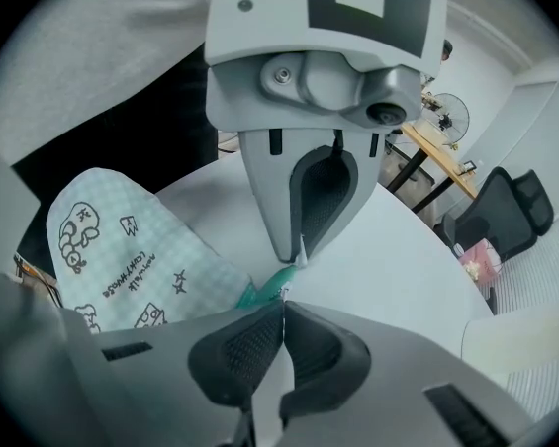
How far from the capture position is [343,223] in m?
0.121

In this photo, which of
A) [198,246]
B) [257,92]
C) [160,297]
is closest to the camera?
[257,92]

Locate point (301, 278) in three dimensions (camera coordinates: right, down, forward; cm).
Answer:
(1.9, 4.9, 12.8)

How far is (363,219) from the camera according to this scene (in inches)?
6.97

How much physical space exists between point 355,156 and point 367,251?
0.109 metres

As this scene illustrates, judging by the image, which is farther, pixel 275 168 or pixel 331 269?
pixel 331 269

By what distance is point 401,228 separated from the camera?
18.0 cm

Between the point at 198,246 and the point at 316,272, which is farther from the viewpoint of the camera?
the point at 316,272

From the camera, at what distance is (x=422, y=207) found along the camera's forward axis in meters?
1.032

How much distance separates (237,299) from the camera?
90mm

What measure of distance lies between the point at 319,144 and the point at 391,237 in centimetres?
16.4

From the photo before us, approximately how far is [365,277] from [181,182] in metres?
0.239

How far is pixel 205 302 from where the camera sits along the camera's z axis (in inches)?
3.30

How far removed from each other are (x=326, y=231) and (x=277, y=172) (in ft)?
0.214

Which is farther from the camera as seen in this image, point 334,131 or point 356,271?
point 356,271

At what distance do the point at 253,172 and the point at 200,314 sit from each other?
0.310 ft

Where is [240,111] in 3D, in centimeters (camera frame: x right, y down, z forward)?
(-1.9, -5.4, 6.2)

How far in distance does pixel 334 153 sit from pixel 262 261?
10.5cm

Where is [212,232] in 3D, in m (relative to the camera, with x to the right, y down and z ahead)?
(-0.065, 0.009, 0.137)

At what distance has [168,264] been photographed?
9.3cm

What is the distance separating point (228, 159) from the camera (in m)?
0.197

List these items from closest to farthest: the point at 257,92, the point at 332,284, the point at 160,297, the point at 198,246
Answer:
the point at 257,92 → the point at 160,297 → the point at 198,246 → the point at 332,284

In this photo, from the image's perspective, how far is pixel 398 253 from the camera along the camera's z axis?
15.7 cm
